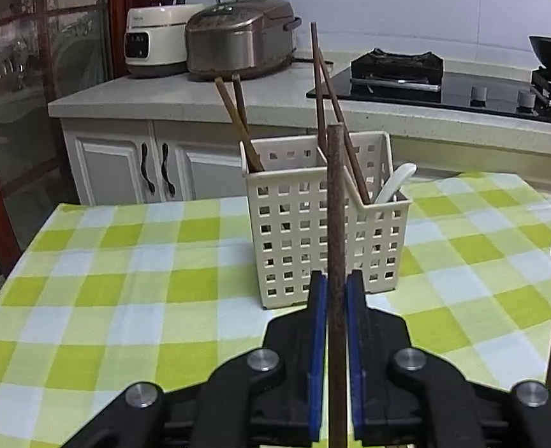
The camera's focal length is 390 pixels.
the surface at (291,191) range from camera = 32.0 cm.
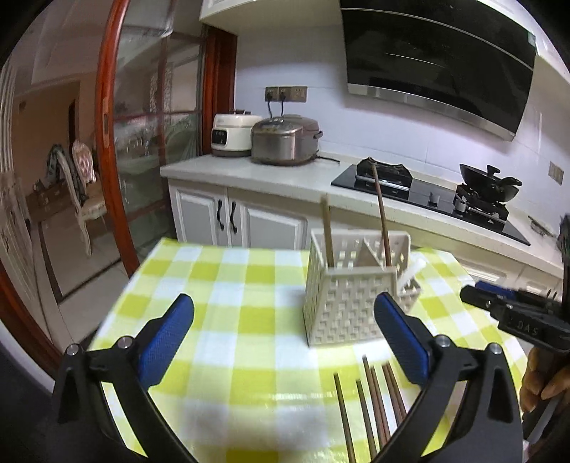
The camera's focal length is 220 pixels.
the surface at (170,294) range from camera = 35.3 cm.
